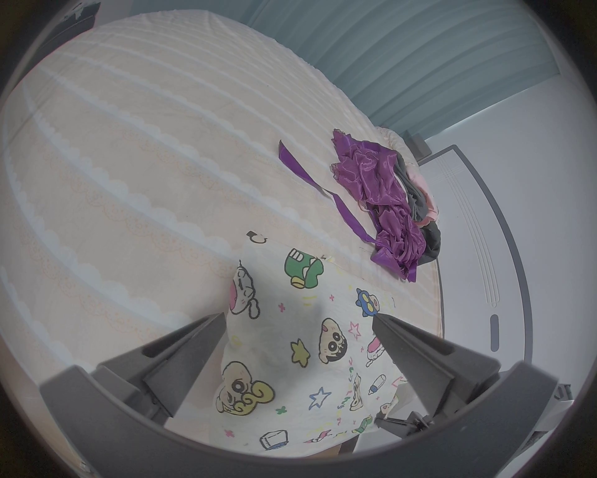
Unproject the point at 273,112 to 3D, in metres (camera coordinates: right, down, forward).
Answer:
(-0.048, -0.246, 0.263)

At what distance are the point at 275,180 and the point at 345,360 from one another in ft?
0.766

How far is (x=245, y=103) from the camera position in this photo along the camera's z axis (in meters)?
0.226

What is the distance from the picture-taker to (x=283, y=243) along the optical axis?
0.190 metres

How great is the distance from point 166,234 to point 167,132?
5.06 inches

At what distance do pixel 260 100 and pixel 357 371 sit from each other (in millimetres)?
466

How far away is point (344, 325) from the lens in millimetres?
165

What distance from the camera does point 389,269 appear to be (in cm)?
33.9

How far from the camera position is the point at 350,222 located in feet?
0.928

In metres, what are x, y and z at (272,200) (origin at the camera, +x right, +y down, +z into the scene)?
(-0.032, -0.048, 0.199)

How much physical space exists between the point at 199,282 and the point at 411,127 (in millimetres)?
1846

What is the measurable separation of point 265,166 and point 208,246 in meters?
0.132

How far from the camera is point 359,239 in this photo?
0.964 ft

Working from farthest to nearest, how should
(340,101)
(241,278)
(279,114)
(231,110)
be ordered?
(340,101), (279,114), (231,110), (241,278)

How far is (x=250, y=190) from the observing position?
184 mm

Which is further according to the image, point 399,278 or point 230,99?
point 399,278

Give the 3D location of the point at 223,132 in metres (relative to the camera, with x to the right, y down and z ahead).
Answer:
(-0.101, -0.144, 0.182)

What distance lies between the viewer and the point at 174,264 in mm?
116

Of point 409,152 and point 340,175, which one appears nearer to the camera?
point 340,175

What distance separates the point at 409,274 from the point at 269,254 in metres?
0.359

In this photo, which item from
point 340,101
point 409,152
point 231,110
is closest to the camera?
point 231,110

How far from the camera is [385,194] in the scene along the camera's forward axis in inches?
11.67

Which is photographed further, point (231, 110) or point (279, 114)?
point (279, 114)
